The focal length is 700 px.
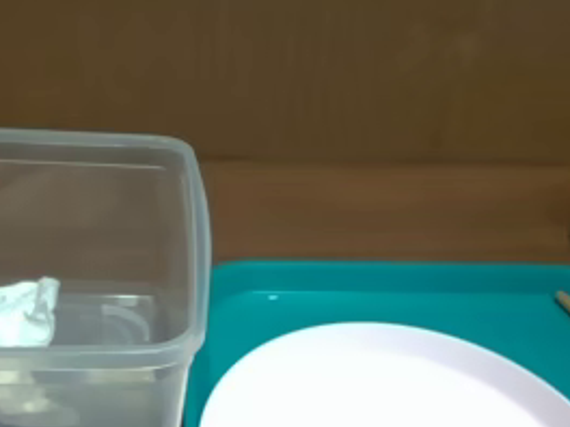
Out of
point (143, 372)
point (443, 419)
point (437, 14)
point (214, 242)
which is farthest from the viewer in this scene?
point (437, 14)

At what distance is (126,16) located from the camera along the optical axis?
1.835 ft

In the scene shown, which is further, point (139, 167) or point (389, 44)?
point (389, 44)

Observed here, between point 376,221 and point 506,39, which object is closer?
point 376,221

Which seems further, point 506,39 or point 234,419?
point 506,39

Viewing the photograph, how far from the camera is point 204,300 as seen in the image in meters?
0.246

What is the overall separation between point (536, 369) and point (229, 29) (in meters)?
0.353

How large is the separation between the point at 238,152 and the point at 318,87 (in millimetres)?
89

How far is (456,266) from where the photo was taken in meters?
0.461

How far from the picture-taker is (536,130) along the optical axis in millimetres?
679

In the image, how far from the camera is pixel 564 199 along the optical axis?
0.634 meters

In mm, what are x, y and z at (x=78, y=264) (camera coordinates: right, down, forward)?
(-117, 29, 392)

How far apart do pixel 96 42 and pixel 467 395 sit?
0.394 metres

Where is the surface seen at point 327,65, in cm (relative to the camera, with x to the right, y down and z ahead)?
(3.5, -12.4, 60.8)

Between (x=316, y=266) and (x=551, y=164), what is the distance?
0.361 metres

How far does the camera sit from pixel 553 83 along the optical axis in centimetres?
66.1

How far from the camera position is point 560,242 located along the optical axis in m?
0.555

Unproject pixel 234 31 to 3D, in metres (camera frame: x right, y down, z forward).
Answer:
(-0.042, -0.147, 0.580)

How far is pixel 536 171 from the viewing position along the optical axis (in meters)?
0.685

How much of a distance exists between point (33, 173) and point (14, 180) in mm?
11

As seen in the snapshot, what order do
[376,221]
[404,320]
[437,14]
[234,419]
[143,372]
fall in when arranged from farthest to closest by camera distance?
[437,14] → [376,221] → [404,320] → [234,419] → [143,372]

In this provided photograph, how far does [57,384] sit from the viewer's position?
8.38 inches

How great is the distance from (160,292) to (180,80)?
0.820ft
